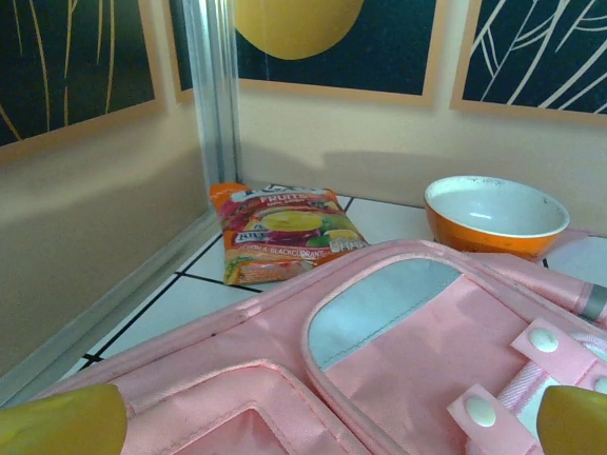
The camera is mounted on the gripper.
The left/right displacement of the bag at pixel x=350, y=384 relative to the tool tip is 1 centimetre right.
The forward offset of the bag at pixel x=350, y=384 from the gripper's fingertips along the tool axis is 7 centimetres.
